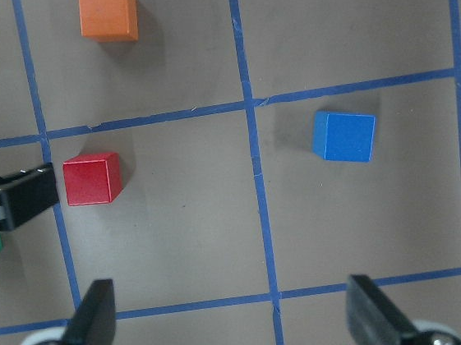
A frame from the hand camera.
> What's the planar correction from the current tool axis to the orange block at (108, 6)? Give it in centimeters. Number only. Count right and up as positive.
-10.4, 17.3
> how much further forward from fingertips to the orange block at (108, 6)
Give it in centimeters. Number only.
24.0
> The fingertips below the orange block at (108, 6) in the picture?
yes
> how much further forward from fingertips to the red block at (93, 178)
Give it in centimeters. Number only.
24.7
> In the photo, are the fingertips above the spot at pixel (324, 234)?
no
